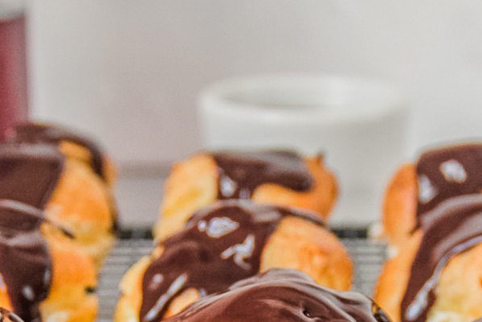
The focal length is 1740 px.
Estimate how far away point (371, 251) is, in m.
0.614
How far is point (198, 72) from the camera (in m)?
0.798
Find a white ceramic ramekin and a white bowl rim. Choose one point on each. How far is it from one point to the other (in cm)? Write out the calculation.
White ceramic ramekin: pixel (313, 127), depth ~ 65.8 cm
White bowl rim: pixel (294, 84), depth ~ 72.8 cm
Offset in the image plane ~ 2.6 cm
Depth offset = 72.8 - 65.8 = 7.0 cm
Straight-line distance = sqrt(offset in the image plane**2 + depth offset**2) = sqrt(2.6**2 + 7.0**2) = 7.5 cm
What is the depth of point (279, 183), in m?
0.594
